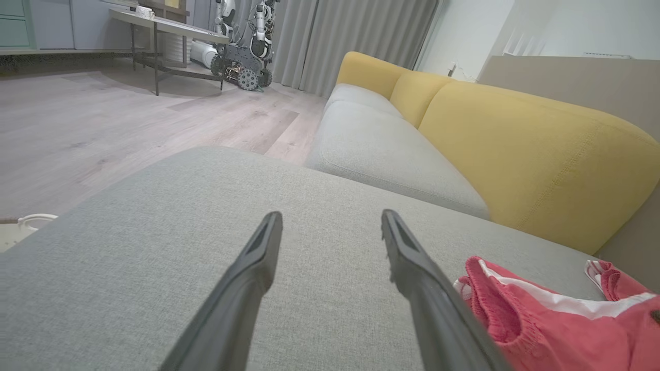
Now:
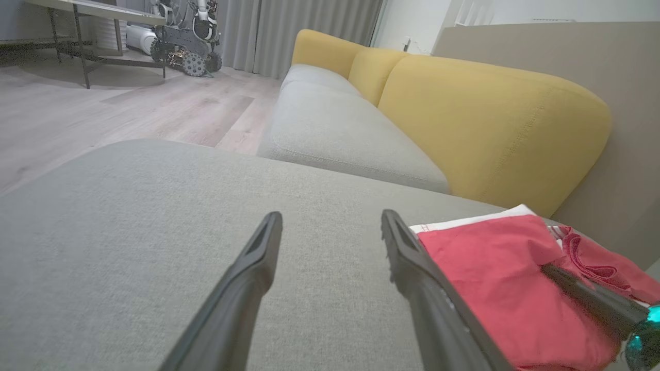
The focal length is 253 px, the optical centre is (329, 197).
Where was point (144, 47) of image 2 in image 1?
[205, 61]
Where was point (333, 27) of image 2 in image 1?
[379, 50]
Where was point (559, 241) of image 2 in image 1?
[598, 276]
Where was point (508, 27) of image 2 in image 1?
[558, 60]
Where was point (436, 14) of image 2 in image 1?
[484, 42]
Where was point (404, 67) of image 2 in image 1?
[448, 93]
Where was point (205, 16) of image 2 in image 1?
[262, 37]
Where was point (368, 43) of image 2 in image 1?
[412, 66]
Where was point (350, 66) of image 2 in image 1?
[393, 88]
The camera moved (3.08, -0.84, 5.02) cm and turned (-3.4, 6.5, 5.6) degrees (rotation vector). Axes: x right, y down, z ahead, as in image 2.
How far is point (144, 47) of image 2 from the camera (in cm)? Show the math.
Same point in image 1: (205, 61)
Lens distortion: too large to triangulate
Estimated depth ~ 248.1 cm
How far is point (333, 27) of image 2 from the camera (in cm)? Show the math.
Same point in image 1: (379, 50)
Lens distortion: small
Corrected for the turn = (379, 50) rotated by (3.4, -6.5, -5.6) degrees = (335, 28)
Disparity in x = 335 - 333 = 2 px, too small to triangulate
Estimated depth ~ 314.4 cm
